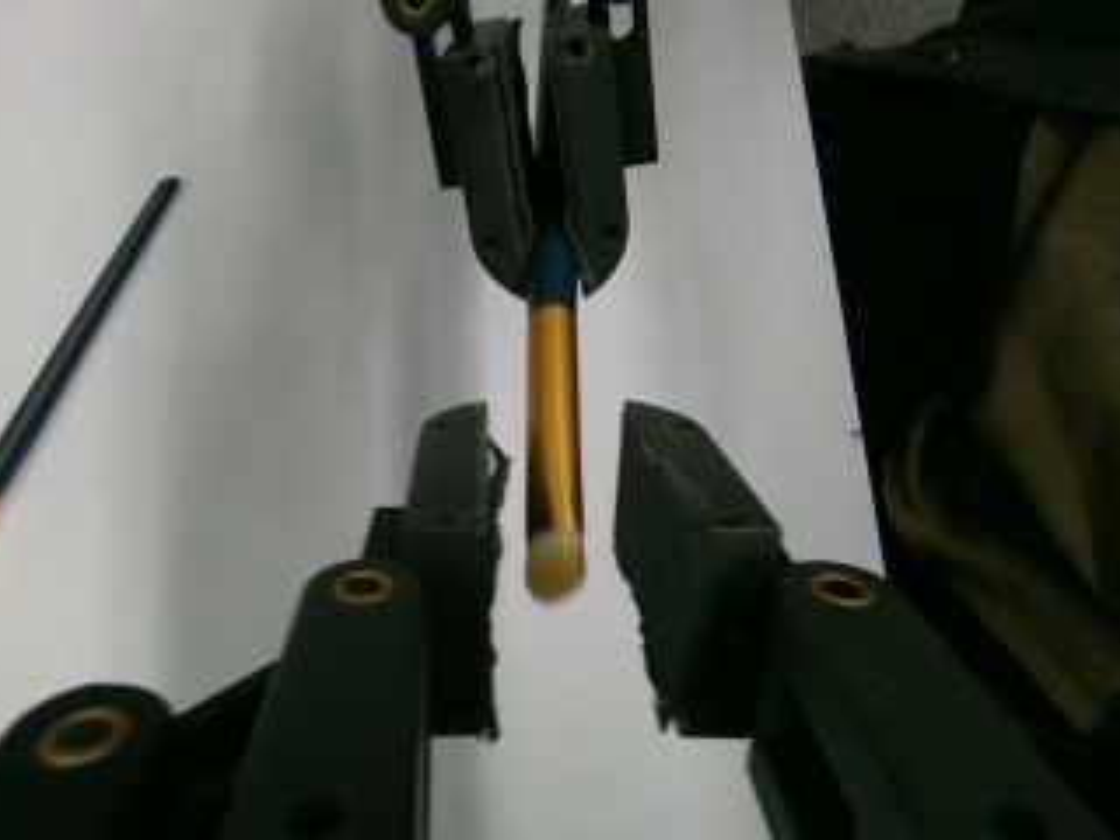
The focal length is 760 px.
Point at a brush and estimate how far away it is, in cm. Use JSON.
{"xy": [554, 474], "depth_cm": 9.5}
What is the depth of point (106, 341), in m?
0.228
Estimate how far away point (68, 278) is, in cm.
23.3
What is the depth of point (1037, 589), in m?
0.287
